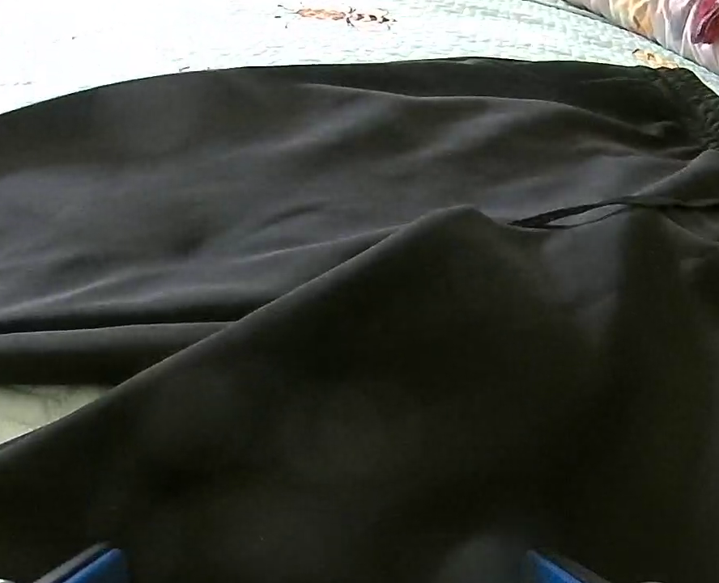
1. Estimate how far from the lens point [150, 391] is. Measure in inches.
5.5
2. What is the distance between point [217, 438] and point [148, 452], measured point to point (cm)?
1.7
